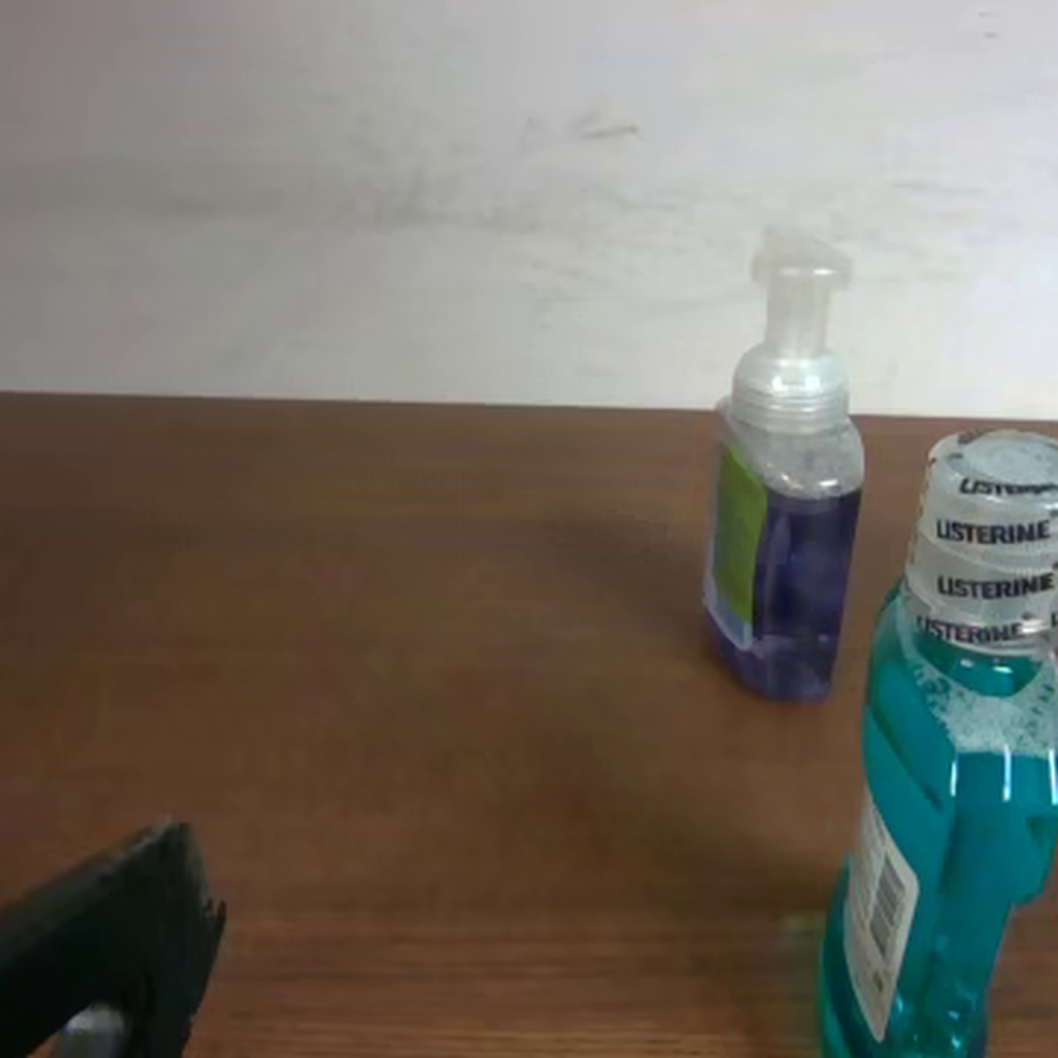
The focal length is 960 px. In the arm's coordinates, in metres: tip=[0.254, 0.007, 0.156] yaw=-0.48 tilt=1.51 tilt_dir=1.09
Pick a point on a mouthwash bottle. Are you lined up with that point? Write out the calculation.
Mouthwash bottle: pixel (971, 721)
Spot straight below the gripper: below the image
Error right in the image ≈ 0.056 m
Error up in the image ≈ 0.068 m
Image right, in the arm's axes = (cos(yaw), sin(yaw)) = (cos(-0.48), sin(-0.48)) = (0.887, -0.462)
Image up, in the arm's axes = (-sin(yaw), cos(yaw)) = (0.462, 0.887)
Move = error right × image right + error up × image up = 0.056 × (0.887, -0.462) + 0.068 × (0.462, 0.887) = (0.081, 0.034) m
New position = tip + move = (0.254, 0.007) + (0.081, 0.034) = (0.335, 0.041) m
Distance to move = √(0.081² + 0.034²) = 0.088 m
Lined up (within 0.02 m)? 0.088 ≥ 0.02, so no
